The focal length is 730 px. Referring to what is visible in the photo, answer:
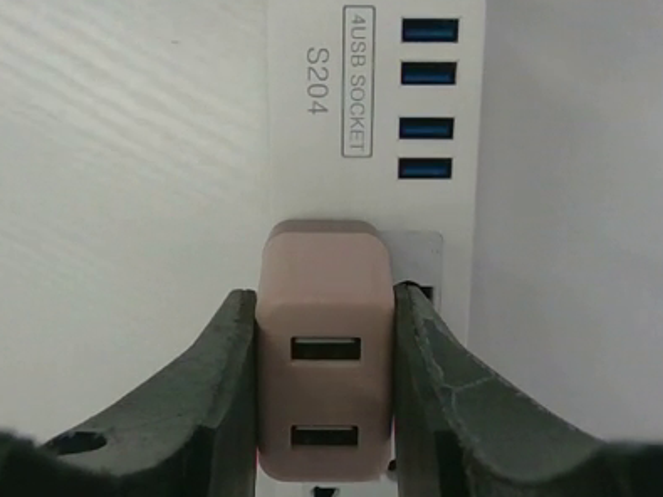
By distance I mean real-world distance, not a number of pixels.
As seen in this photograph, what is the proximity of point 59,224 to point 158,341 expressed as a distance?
4.7 centimetres

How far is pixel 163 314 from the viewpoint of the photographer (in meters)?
0.225

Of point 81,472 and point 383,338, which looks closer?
point 81,472

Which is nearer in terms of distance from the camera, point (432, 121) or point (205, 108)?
point (432, 121)

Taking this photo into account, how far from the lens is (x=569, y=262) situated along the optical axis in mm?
220

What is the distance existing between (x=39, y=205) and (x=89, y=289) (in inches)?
1.15

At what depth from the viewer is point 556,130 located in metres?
0.208

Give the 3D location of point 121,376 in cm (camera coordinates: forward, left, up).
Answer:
(23.1, 6.6, -4.0)

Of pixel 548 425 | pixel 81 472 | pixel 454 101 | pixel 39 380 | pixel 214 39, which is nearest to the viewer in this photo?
pixel 81 472

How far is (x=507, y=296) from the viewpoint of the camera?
0.732 feet

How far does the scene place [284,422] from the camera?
0.134 meters

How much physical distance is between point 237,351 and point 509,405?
0.134 feet

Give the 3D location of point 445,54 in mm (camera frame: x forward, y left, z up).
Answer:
(162, -26, 44)

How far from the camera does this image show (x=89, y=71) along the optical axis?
0.203 metres

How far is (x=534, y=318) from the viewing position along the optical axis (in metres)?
0.225

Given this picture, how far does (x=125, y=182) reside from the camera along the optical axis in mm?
212

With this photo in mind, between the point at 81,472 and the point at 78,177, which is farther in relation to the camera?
the point at 78,177

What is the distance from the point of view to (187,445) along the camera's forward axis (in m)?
0.072

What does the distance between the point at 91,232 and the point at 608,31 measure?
0.526 ft

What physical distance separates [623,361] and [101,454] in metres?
0.197

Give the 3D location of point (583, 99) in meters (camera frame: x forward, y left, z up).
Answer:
(0.206, -0.072, 0.043)

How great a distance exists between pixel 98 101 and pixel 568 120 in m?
0.135

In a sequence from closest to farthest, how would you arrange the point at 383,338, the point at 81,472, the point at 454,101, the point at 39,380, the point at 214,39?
1. the point at 81,472
2. the point at 383,338
3. the point at 454,101
4. the point at 214,39
5. the point at 39,380
